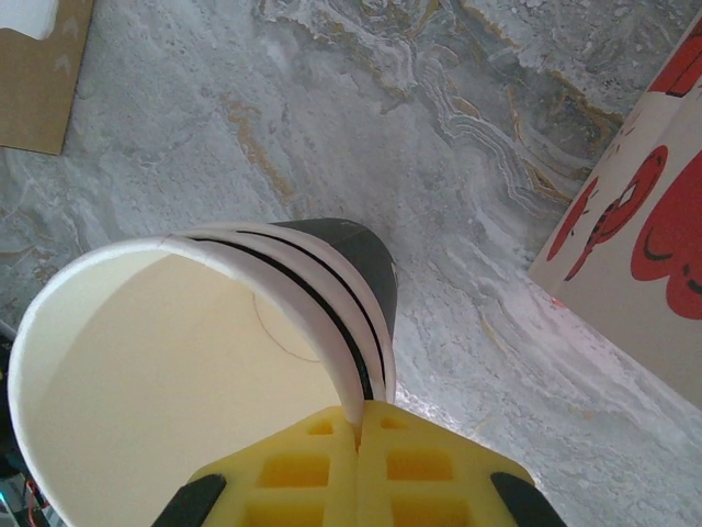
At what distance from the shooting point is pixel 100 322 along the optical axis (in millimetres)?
112

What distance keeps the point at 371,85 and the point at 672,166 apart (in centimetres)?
15.3

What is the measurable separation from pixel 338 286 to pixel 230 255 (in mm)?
31

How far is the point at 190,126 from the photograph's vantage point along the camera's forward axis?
0.835 feet

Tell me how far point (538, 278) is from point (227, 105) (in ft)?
0.630

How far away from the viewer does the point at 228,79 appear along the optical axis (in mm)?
245

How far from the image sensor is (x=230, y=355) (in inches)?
6.09

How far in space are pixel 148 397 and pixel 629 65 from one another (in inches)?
9.49

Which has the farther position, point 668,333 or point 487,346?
point 487,346

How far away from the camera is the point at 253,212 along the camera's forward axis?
0.251 metres

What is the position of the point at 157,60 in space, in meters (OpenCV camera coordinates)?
(-0.117, -0.122, 0.255)

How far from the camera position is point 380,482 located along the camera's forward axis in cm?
6.1

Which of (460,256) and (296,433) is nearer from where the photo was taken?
(296,433)

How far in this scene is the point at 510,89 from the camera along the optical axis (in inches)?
8.26

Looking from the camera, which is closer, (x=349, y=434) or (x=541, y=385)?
(x=349, y=434)

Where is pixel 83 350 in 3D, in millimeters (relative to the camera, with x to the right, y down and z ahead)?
(-70, 23, 111)

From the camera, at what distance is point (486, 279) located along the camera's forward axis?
0.733 feet
